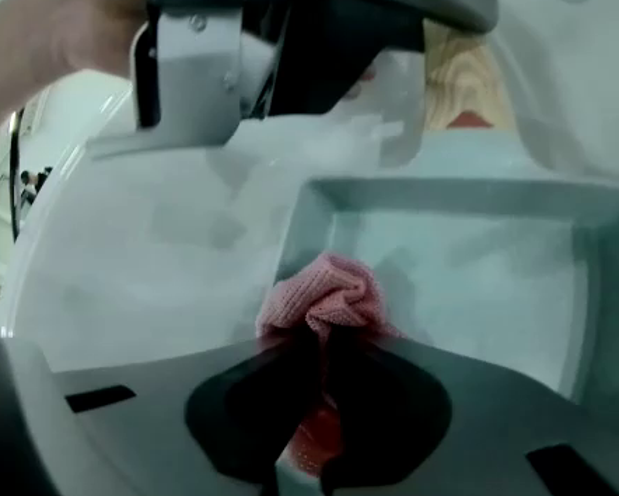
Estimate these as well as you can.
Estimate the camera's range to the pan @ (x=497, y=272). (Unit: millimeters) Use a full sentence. In camera coordinates, the pan @ (x=497, y=272) has a depth of 76 mm.
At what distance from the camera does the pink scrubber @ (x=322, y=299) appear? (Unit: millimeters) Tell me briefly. The camera depth at the pink scrubber @ (x=322, y=299) is 106 mm.
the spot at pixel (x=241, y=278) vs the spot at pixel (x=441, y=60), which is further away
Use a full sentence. Of the pair the spot at pixel (x=241, y=278) and the spot at pixel (x=441, y=60), the one farther out is the spot at pixel (x=241, y=278).
